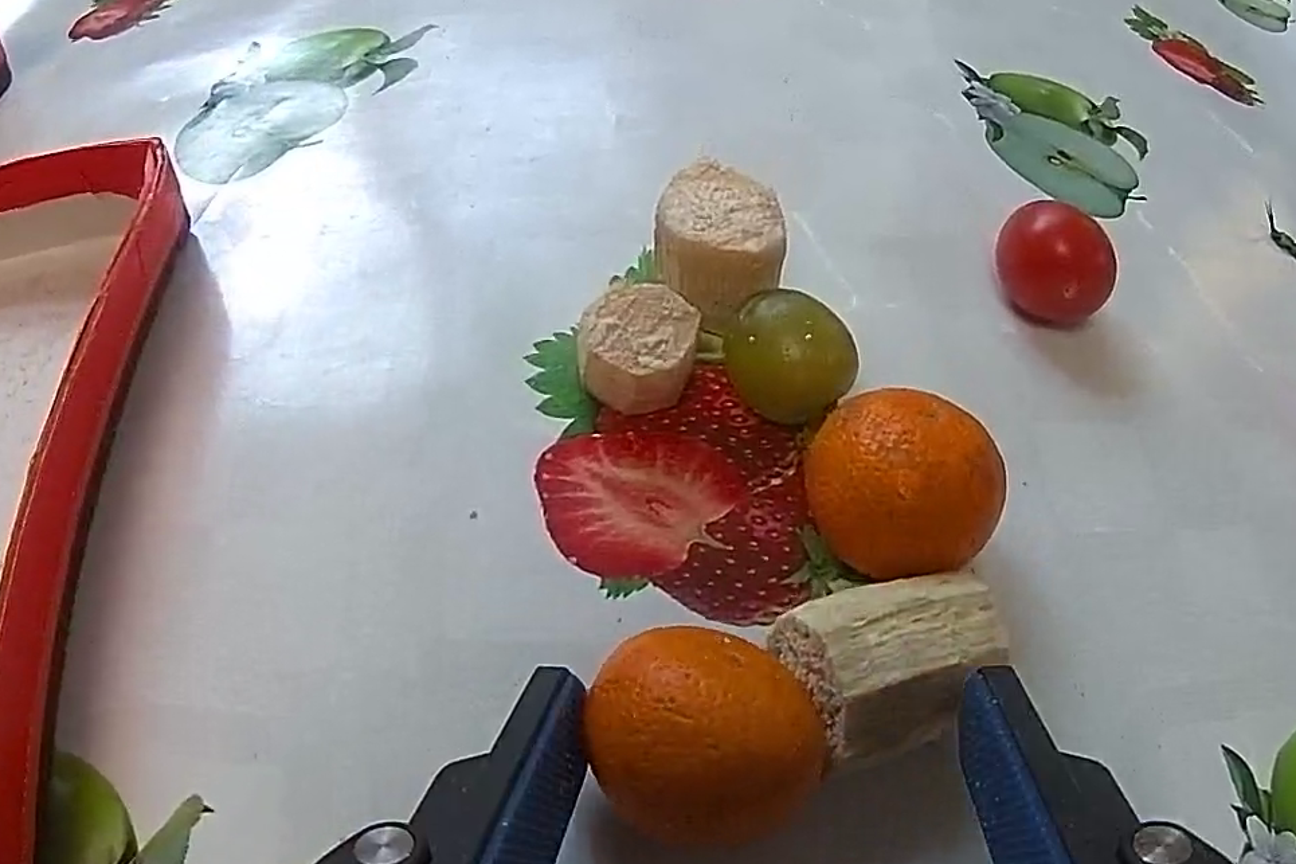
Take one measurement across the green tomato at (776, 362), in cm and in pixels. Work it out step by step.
Actual size ~ 2.5 cm
Endpoints: (735, 388), (842, 321)
Size in pixels = sqrt((842 - 735)**2 + (388 - 321)**2) = 126 px
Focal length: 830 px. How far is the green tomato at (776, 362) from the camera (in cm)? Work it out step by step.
Distance = focal length * actual size / size in pixels = 830 * 2.5 / 126 = 16.5 cm
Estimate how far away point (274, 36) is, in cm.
23.8
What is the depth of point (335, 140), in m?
0.205
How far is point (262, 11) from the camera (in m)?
0.249
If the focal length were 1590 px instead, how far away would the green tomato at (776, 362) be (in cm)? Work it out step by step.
Distance = focal length * actual size / size in pixels = 1590 * 2.5 / 126 = 31.5 cm
